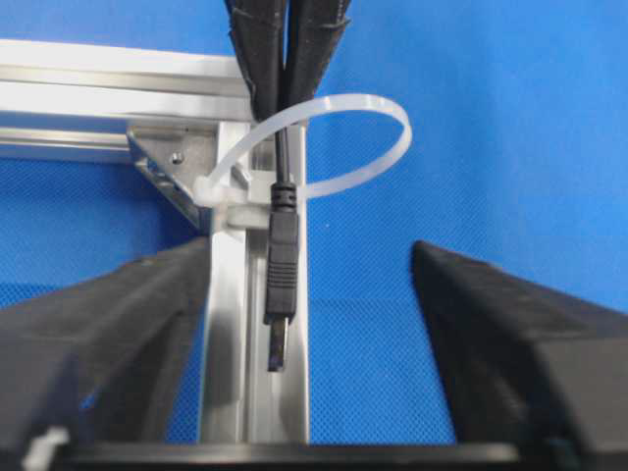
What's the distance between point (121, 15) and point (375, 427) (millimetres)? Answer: 193 mm
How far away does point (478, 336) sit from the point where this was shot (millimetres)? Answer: 108 mm
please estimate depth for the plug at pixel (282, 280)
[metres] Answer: 0.152 m
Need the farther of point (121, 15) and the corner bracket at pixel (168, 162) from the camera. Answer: Point (121, 15)
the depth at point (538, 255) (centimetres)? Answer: 23.4 cm
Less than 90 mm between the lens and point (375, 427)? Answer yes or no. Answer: No
